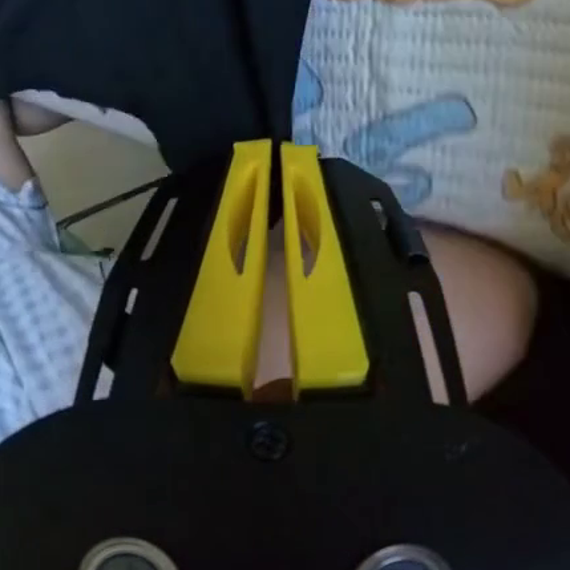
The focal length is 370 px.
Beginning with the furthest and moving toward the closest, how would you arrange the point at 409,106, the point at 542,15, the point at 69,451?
the point at 409,106 → the point at 542,15 → the point at 69,451

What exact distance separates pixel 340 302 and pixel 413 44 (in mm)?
137

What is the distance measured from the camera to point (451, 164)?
16.0 cm

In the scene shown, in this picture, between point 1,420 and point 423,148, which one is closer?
point 423,148

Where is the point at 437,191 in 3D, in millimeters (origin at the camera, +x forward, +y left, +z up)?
(171, -76, 42)

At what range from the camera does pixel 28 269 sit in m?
0.330

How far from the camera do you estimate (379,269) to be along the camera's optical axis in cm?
8.1

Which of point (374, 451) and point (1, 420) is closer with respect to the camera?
point (374, 451)

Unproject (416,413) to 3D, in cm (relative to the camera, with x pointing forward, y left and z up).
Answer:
(5.8, -2.0, -2.1)

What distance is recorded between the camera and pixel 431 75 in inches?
5.62

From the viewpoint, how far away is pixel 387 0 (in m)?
0.134

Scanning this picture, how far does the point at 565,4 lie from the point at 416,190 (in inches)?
4.43

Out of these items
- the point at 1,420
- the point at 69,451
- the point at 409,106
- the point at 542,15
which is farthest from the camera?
the point at 1,420

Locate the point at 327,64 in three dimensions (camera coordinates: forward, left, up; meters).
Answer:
(0.166, -0.023, 0.111)

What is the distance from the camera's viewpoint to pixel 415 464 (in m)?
0.053

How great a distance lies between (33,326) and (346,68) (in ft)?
1.056

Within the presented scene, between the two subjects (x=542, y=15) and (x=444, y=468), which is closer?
(x=444, y=468)

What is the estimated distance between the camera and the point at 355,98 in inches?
6.60

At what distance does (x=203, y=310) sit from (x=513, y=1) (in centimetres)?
16.7

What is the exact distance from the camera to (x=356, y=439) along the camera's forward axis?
5.6cm

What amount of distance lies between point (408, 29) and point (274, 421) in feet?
0.549

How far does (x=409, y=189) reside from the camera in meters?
0.178

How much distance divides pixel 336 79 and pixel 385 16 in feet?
0.135
